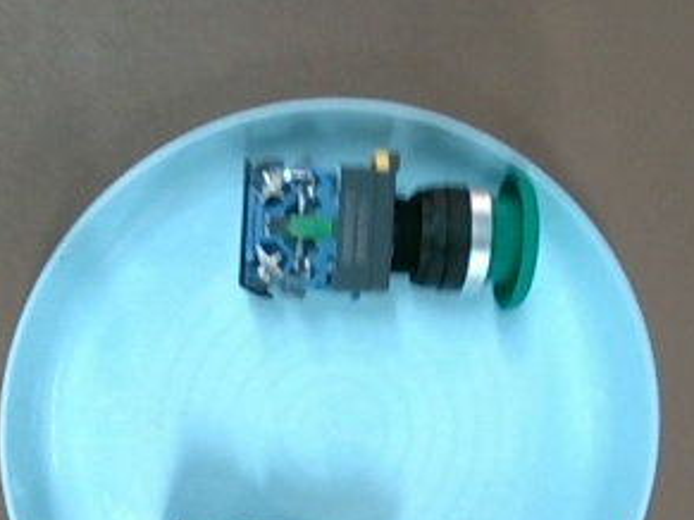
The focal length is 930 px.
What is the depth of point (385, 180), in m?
0.238
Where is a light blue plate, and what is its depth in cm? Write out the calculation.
Pixel: (475, 435)
Endpoints: (1, 428), (657, 428)
Apparent size = 657 - 1 = 656 px
Actual size: about 18.4 cm
Depth = focal length * actual size / apparent size = 930 * 18.4 / 656 = 26.1 cm
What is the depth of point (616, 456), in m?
0.273
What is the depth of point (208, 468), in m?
0.270
